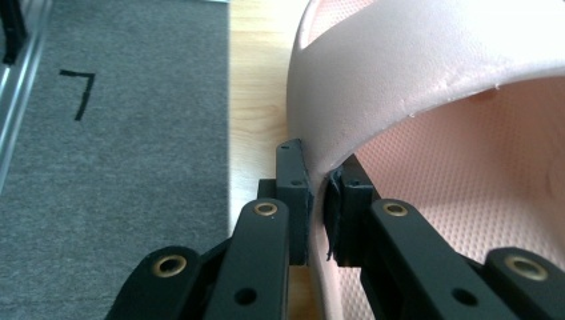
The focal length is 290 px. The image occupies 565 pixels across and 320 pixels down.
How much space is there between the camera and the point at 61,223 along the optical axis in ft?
2.42

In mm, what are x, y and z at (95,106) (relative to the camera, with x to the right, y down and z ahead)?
(-562, -163, 862)

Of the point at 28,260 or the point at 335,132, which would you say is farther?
the point at 28,260

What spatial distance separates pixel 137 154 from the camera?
2.716 ft

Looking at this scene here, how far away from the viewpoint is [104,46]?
0.94 m

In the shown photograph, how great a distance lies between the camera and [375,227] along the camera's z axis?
0.234 feet

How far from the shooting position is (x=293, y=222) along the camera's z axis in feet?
0.27

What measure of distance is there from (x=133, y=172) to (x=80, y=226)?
0.601 ft

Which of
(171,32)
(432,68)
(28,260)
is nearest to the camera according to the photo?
(432,68)

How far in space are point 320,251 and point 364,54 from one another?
2.67 inches

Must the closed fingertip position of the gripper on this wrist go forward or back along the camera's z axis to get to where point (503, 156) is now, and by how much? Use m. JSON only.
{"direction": "forward", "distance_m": 0.075}

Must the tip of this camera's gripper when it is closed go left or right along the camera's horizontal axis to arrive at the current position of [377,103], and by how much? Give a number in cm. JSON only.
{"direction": "right", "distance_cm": 1.8}

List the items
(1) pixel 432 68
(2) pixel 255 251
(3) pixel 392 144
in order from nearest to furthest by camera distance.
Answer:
(2) pixel 255 251
(1) pixel 432 68
(3) pixel 392 144

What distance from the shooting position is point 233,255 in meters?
0.06

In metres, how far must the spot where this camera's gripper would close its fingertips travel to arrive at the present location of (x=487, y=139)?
0.15

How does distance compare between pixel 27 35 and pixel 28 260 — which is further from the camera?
pixel 27 35

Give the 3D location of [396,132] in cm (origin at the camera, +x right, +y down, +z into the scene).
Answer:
(7.5, -1.8, 19.0)

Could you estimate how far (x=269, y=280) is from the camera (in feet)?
0.17

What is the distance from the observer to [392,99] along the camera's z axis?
0.08 meters

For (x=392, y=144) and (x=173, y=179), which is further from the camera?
(x=173, y=179)

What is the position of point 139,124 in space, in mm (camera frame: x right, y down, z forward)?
(-428, -106, 860)

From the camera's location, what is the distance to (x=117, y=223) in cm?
75.5

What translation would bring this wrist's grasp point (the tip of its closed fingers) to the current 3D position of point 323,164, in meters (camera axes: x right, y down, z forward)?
(0.003, 0.000, -0.018)

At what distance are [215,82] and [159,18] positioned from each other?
32.8cm

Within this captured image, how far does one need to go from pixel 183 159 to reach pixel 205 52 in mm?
395

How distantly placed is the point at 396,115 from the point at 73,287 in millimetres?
872

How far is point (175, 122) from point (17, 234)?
18.71 inches
